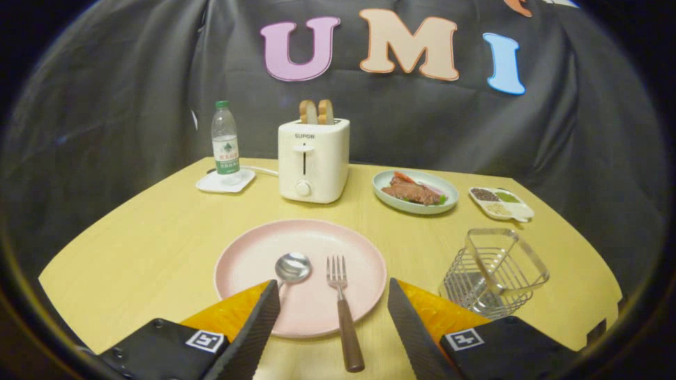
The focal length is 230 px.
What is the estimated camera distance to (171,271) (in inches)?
9.56

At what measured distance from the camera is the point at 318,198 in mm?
449

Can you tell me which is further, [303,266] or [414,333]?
[303,266]

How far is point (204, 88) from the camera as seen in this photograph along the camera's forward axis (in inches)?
28.01

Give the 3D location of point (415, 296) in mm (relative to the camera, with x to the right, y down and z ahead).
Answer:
(45, 70, 113)

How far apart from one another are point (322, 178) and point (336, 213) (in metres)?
0.080

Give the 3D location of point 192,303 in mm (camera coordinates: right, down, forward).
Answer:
(-175, 156, 201)

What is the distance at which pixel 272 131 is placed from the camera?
2.678 feet

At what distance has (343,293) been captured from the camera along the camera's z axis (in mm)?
233

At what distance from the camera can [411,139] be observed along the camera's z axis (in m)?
0.765

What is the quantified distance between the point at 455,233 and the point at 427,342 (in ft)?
1.170

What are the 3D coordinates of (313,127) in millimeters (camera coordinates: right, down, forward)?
(-44, -129, 399)

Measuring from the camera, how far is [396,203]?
0.446 m

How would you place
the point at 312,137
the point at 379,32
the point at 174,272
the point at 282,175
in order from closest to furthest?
the point at 174,272
the point at 312,137
the point at 282,175
the point at 379,32

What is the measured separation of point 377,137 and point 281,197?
0.458 meters

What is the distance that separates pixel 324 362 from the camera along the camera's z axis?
15.6 centimetres

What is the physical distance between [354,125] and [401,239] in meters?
0.547

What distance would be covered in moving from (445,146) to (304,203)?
1.908 ft

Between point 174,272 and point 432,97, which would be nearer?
point 174,272

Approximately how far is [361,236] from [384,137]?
22.36 inches

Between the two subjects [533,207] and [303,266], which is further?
[533,207]

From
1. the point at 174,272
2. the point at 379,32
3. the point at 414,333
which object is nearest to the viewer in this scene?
the point at 414,333

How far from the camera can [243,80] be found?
72.9cm
